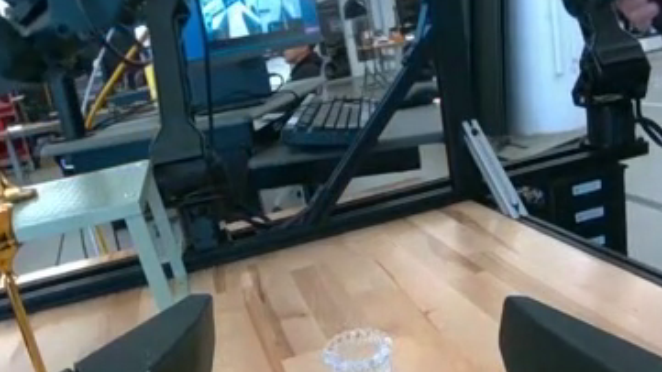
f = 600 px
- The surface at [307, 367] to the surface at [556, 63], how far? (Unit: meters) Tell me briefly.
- The Euclidean distance from the surface at [307, 367] to the surface at [556, 63] measures 3.544 m.
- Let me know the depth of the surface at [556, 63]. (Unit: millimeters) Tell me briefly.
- Seen from the camera, the surface at [556, 63] lies at a depth of 3620 mm.
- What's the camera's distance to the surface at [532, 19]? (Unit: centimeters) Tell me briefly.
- The surface at [532, 19] sits 355.9 cm from the camera.
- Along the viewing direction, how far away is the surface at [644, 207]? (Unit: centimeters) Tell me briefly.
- Relative to the camera, the surface at [644, 207] sits at a depth of 260.8 cm.
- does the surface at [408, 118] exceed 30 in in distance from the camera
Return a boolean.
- true
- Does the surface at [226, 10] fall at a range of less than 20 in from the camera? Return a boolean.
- false
